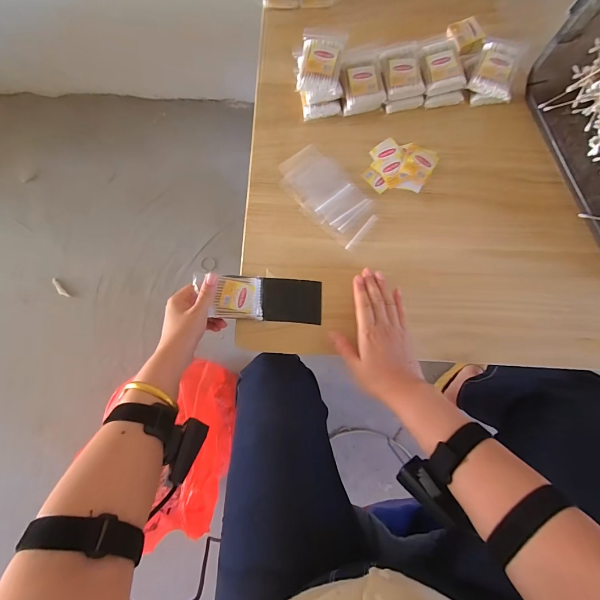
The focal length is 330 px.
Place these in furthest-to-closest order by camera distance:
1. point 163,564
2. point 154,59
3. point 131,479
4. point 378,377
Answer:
1. point 154,59
2. point 163,564
3. point 378,377
4. point 131,479

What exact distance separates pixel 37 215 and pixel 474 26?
4.083 ft

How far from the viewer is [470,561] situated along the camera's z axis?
414 millimetres

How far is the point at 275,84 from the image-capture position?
21.31 inches

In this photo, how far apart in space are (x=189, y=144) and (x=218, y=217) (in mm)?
283

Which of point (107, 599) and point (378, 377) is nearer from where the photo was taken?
point (107, 599)

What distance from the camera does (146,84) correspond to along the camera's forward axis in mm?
1496

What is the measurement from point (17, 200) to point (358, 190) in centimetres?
114.4

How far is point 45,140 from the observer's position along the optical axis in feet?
3.65

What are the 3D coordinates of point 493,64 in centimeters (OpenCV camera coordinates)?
(29.1, -35.4, 49.8)

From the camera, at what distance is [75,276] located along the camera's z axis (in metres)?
1.02

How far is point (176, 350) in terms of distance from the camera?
41.1 cm

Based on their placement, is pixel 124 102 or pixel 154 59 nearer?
pixel 124 102

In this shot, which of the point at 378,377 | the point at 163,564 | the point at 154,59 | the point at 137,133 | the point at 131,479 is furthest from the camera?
the point at 154,59

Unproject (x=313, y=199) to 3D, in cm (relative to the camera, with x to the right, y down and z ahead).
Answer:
(2.1, -15.2, 50.3)

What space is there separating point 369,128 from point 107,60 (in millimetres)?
1425

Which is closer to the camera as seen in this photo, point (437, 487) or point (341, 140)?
point (437, 487)

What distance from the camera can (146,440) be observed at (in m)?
0.33

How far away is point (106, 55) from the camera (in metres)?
1.36

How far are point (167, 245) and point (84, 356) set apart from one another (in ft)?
1.34

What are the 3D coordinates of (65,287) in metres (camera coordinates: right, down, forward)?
(-0.716, -0.037, 1.011)

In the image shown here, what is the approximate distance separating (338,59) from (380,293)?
1.149 feet

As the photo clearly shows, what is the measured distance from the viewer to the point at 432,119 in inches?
20.69
